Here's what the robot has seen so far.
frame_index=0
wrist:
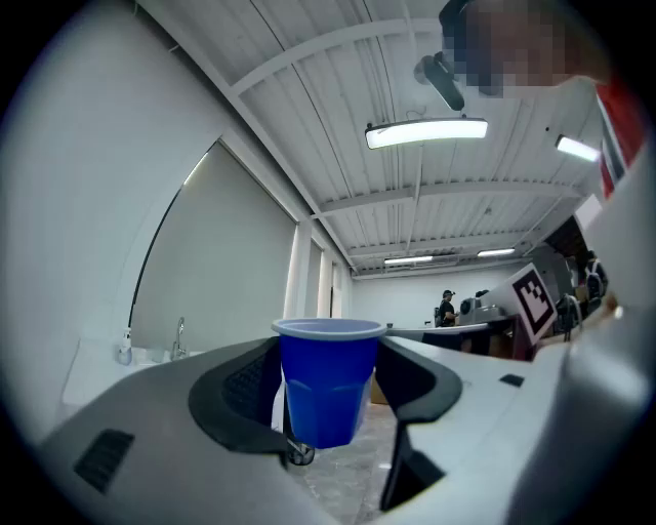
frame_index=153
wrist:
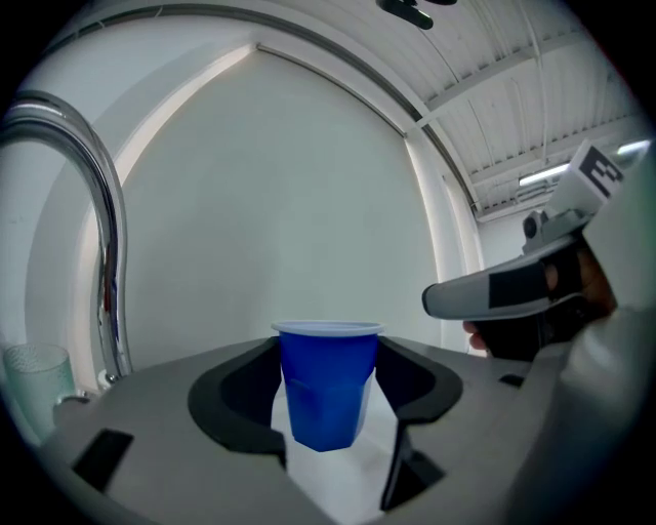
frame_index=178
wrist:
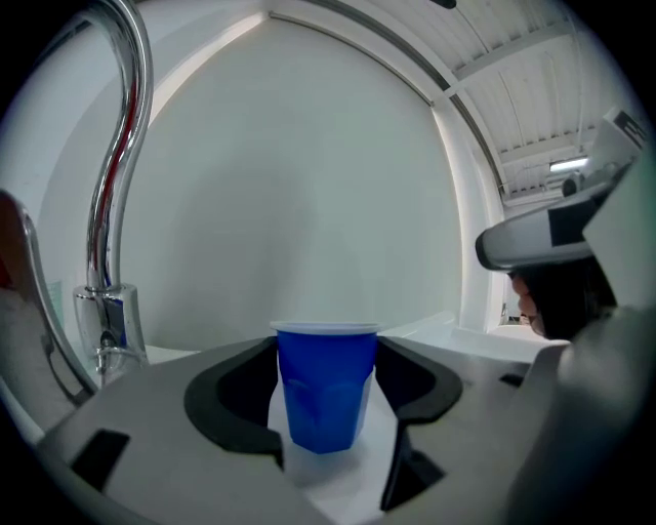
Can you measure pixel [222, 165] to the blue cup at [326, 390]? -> 39 cm.
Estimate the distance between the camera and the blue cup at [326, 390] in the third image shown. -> 6 cm.
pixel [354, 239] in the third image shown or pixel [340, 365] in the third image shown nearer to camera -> Pixel [340, 365] in the third image shown.
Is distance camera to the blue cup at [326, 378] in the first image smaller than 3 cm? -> No.
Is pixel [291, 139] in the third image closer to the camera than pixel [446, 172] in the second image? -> Yes.
